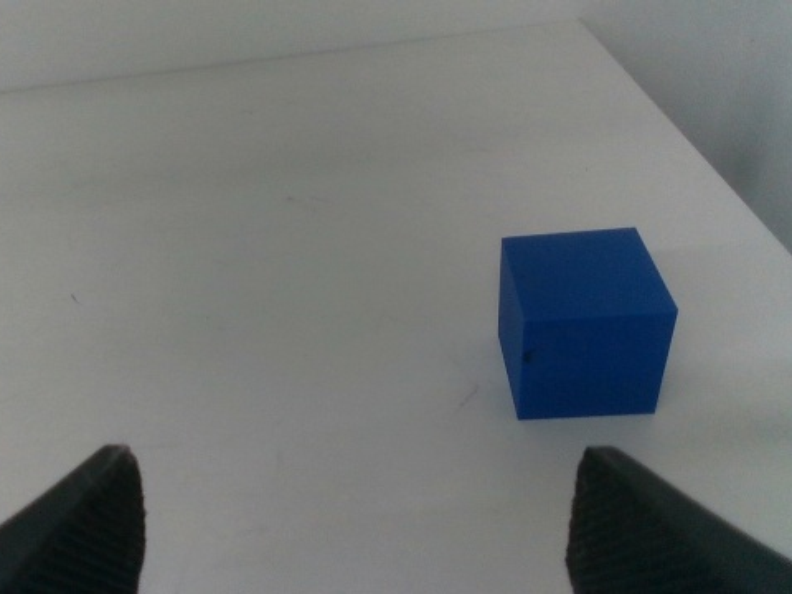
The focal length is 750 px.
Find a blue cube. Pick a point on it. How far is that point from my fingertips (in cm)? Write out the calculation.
Where the fingertips would meet: pixel (360, 494), depth ≈ 11.9 cm
Blue cube: pixel (588, 311), depth ≈ 25.5 cm
Forward = object depth - fingertip depth = 25.5 - 11.9 = 13.6 cm
Right of the fingertips ≈ 8.5 cm
Down from the fingertips ≈ -2.6 cm
Distance = sqrt(forward^2 + right^2 + down^2) = sqrt(13.6^2 + 8.5^2 + (-2.6)^2) = 16.2 cm
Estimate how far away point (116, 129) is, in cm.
53.6
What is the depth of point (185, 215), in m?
0.43
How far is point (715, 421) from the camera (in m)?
0.28
